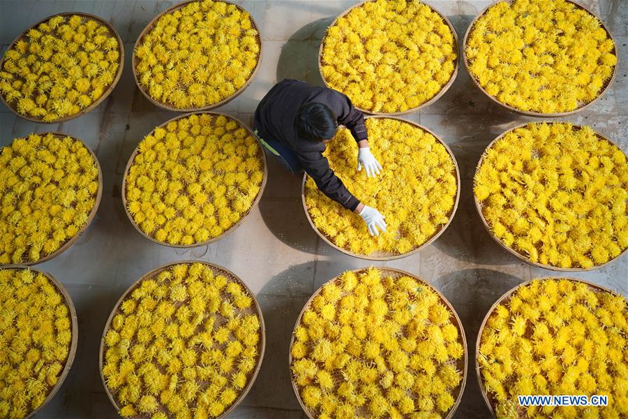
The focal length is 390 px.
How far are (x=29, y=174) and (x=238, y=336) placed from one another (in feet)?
6.64

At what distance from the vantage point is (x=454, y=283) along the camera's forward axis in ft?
9.18

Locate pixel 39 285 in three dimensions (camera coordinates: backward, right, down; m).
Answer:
(-2.67, -1.90, 0.53)

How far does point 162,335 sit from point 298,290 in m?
0.98

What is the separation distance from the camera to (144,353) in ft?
7.97

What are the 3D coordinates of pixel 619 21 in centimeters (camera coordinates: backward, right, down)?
(-322, 256, -157)

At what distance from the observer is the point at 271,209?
3.10 metres

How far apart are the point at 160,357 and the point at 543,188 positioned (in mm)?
2669

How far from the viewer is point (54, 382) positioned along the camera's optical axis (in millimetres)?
2426

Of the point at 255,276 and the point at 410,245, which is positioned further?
the point at 255,276

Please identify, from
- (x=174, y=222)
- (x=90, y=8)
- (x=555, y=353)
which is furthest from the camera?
(x=90, y=8)

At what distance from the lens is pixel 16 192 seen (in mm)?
2848

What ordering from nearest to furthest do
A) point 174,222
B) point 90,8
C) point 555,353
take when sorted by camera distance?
point 555,353, point 174,222, point 90,8

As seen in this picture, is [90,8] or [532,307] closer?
[532,307]

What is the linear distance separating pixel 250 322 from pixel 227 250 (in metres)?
0.78

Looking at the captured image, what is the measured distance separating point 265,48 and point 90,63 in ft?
4.83

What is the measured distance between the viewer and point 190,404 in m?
2.31

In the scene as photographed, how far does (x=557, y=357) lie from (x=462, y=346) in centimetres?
52

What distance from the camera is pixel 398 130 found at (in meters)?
2.74

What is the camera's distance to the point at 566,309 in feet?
7.54

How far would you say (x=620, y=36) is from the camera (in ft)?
10.5

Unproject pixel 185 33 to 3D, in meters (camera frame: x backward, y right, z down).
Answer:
(-3.17, -1.05, -1.44)
